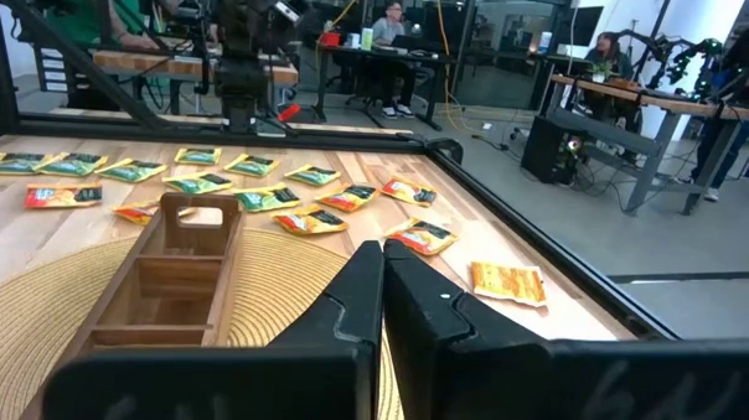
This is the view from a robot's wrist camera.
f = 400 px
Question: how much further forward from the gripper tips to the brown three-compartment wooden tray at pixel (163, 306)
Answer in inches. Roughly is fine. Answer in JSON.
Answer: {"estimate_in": 7}

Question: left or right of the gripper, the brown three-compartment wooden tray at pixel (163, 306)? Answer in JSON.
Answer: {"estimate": "left"}

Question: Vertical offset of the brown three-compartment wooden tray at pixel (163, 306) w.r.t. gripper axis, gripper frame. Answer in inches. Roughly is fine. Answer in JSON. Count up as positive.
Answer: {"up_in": -5}

